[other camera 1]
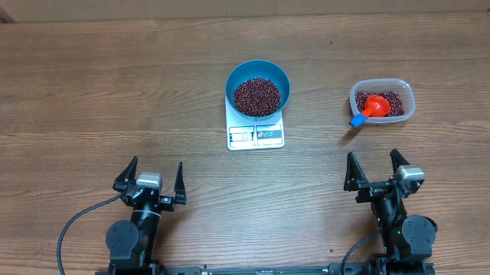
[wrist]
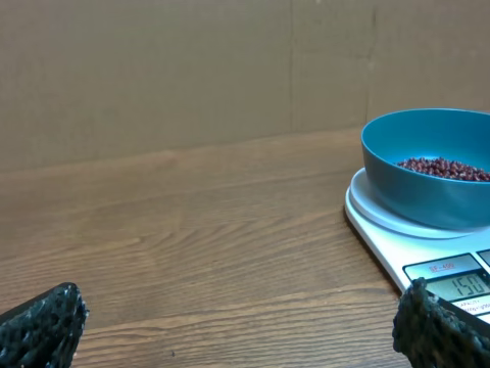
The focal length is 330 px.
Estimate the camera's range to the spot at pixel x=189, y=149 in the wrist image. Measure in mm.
~599 mm
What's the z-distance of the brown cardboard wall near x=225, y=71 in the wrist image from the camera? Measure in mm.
~561 mm
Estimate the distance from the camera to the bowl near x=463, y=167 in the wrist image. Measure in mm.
~360 mm
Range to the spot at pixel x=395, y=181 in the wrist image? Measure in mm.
~289 mm
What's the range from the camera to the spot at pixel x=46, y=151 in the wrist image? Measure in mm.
~587 mm
